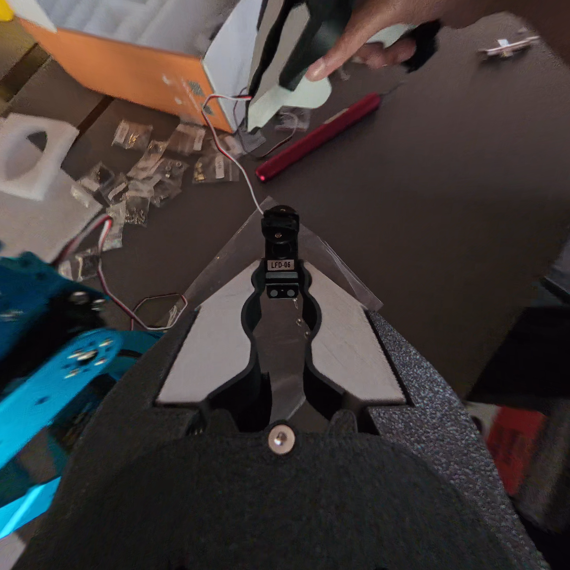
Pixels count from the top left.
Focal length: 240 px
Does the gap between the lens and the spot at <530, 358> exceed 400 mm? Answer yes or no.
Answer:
no
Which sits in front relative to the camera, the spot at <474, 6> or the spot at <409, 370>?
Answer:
the spot at <409, 370>
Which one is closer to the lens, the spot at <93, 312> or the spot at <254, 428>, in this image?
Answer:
the spot at <93, 312>
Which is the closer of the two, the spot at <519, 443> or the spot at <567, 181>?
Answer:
the spot at <519, 443>
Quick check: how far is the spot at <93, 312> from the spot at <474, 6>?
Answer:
300 mm
